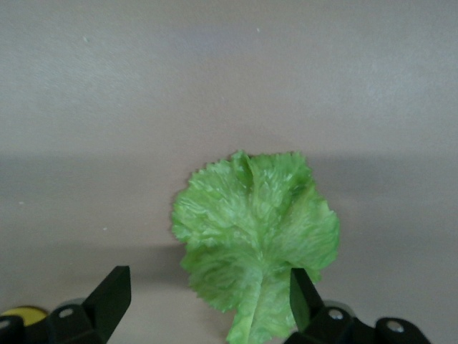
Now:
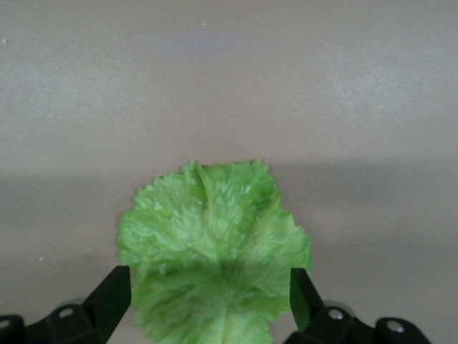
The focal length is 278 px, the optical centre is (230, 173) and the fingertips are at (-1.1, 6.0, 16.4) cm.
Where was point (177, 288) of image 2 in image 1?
[223, 259]
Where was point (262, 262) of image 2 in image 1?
[297, 240]
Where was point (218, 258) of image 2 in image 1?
[257, 235]
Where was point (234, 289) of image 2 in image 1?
[269, 262]
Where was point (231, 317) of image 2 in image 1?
[265, 287]
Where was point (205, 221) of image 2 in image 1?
[249, 202]
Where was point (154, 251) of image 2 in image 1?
[203, 227]
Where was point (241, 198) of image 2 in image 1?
[283, 185]
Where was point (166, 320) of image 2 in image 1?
[215, 284]
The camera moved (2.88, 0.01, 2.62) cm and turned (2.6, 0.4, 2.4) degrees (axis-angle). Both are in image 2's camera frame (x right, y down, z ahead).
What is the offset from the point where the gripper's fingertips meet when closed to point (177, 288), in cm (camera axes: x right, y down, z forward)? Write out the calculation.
Match in image 1: (223, 259)
Lens distortion: small
Corrected for the turn = (223, 259) rotated by (-2.6, -0.4, -2.4) degrees = (225, 273)
Disparity in x = 225 - 177 = 48 px
Pixels from centre = 225 - 230 = -5 px
Depth = (focal length × move right - pixels from centre × move ahead) / disparity = (278 × 2.88 - (-5) × 2.62) / 48 = (800.64 - (-13.1)) / 48 = 813.74 / 48 = 17.0 cm
Right of the camera = (x - centre x) × depth / focal length = (177 - 230) × 17.0 / 278 = -3.2 cm
Down from the camera = (y - centre y) × depth / focal length = (288 - 173) × 17.0 / 278 = 7.0 cm
Offset = (right, down, depth) - fingertips = (-3.2, 7.0, 17.0) - (-1.1, 6.0, 16.4) = (-2.1, 1.0, 0.6) cm
Between the fingers? maybe
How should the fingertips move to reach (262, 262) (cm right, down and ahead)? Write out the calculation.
Match in image 1: (297, 240)
Lens distortion: small
Corrected for the turn = (297, 240) rotated by (-2.6, -0.4, -2.4) degrees = (299, 251)
Disparity in x = 299 - 262 = 37 px
Pixels from centre = 299 - 230 = 69 px
Depth = (focal length × move right - pixels from centre × move ahead) / disparity = (278 × 2.88 - 69 × 2.62) / 37 = (800.64 - 180.78) / 37 = 619.86 / 37 = 16.8 cm
Right of the camera = (x - centre x) × depth / focal length = (262 - 230) × 16.8 / 278 = 1.9 cm
Down from the camera = (y - centre y) × depth / focal length = (262 - 173) × 16.8 / 278 = 5.4 cm
Offset = (right, down, depth) - fingertips = (1.9, 5.4, 16.8) - (-1.1, 6.0, 16.4) = (3.0, -0.6, 0.4) cm
Between the fingers? maybe
